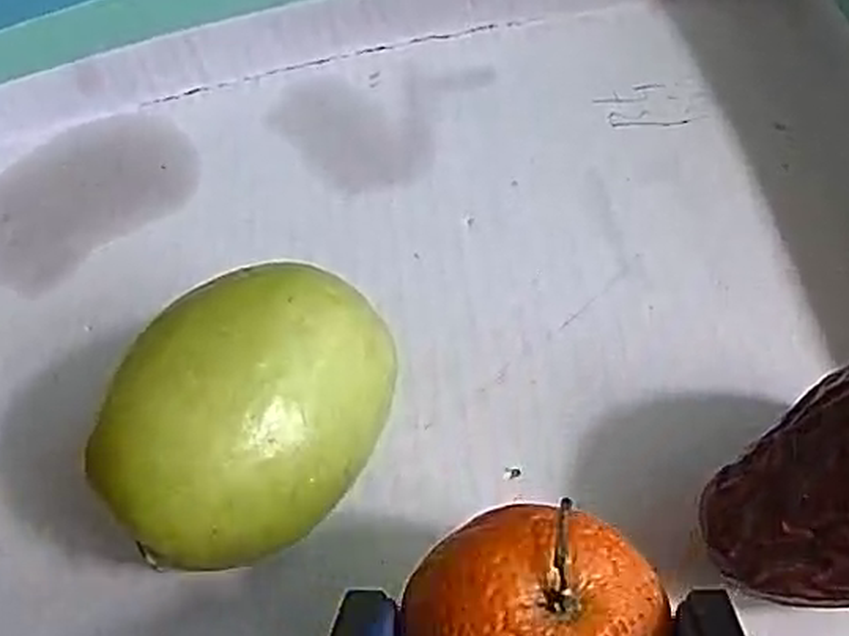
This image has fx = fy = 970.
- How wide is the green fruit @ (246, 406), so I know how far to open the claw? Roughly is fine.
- ~2 in
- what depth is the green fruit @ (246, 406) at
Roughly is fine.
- ~5 in
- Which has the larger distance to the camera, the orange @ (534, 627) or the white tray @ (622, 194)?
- the white tray
